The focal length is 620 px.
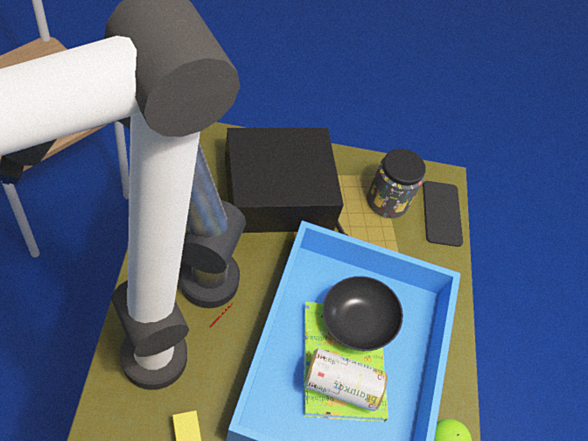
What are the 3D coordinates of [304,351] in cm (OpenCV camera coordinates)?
(1.7, 22.8, 107.3)

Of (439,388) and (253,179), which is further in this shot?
(253,179)

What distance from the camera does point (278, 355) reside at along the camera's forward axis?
1062mm

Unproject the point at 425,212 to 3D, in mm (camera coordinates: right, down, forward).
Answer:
(269, -17, 1278)

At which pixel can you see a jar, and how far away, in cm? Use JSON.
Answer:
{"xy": [395, 183], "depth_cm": 117.4}

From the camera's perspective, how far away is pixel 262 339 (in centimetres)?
99.7

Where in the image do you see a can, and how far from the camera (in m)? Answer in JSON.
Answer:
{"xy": [346, 380], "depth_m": 0.967}

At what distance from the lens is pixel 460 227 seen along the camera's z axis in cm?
126.9

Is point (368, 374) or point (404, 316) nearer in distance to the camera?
point (368, 374)

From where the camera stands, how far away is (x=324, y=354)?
3.239ft

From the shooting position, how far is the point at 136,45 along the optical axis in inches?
18.76

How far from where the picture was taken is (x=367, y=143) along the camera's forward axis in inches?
99.50

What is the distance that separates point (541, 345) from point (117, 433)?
1627mm

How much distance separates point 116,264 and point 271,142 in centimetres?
105.5

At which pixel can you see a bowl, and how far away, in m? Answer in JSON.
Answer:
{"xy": [362, 313], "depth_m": 1.097}

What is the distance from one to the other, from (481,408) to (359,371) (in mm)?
1170

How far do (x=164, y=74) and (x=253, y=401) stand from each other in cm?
69.0

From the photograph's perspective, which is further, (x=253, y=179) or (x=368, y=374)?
(x=253, y=179)

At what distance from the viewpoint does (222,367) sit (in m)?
1.038

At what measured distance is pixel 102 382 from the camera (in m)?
0.992

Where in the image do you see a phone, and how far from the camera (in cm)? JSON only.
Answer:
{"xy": [442, 213], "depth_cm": 128.1}
